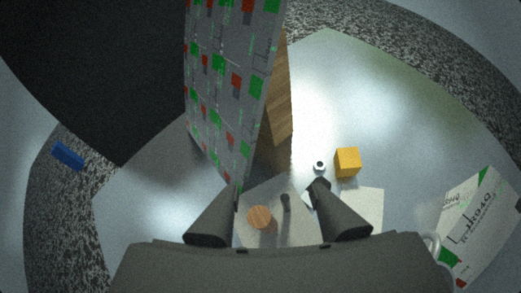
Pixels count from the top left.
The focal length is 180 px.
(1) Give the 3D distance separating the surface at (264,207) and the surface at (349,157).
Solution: About 138 mm.
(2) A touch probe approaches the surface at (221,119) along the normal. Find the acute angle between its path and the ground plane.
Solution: About 26 deg.
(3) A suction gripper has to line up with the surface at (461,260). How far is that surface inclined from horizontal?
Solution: About 40 deg.
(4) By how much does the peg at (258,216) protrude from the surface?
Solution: About 63 mm.
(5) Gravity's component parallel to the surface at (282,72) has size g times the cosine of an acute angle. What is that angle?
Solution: About 0 deg.
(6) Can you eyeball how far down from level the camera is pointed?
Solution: About 57 deg.
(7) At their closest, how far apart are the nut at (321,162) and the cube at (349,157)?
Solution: About 13 mm.
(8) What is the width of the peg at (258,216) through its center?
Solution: About 18 mm.
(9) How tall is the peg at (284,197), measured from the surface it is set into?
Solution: About 48 mm.
